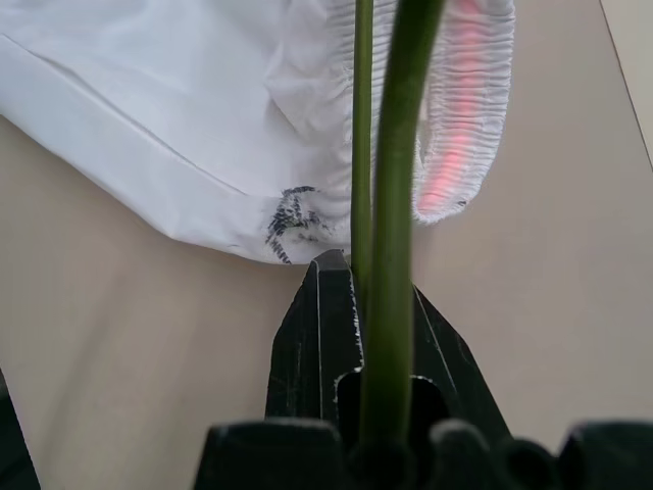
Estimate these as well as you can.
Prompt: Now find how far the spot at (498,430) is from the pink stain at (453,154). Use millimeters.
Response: 105 millimeters

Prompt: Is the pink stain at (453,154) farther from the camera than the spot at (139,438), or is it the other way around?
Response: the spot at (139,438)

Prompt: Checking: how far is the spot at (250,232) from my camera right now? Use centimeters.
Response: 13 centimeters

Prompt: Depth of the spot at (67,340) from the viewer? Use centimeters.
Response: 16 centimeters

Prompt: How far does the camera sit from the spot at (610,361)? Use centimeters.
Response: 24 centimeters

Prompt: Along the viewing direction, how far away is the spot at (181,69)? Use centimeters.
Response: 18 centimeters

